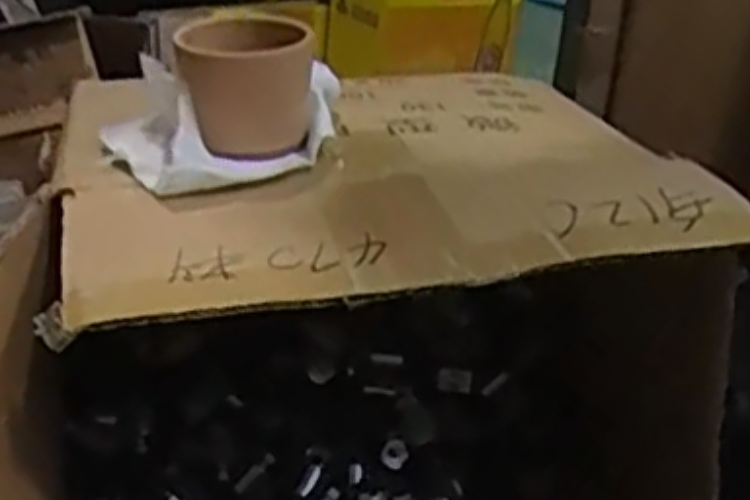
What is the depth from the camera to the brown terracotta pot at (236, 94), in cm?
51.3
